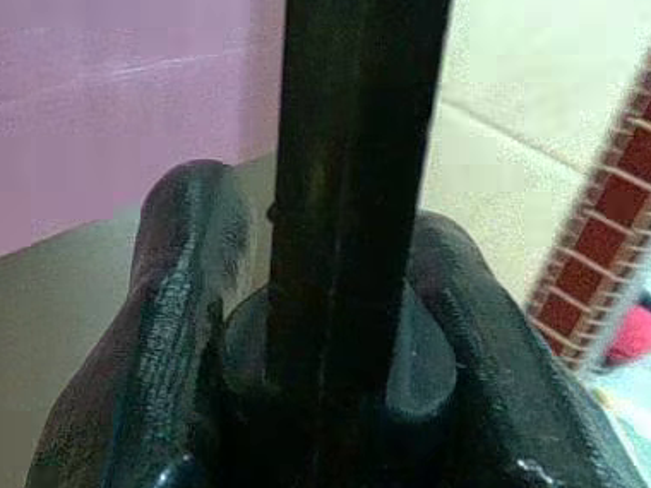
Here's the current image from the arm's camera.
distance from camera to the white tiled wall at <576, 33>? 0.606 metres.
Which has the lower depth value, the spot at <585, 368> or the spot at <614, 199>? The spot at <614, 199>.
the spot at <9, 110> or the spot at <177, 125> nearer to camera The spot at <9, 110>.
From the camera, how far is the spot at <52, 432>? 0.059 metres.
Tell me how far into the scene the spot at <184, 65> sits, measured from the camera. 0.527 metres.
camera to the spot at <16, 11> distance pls 0.405 metres.
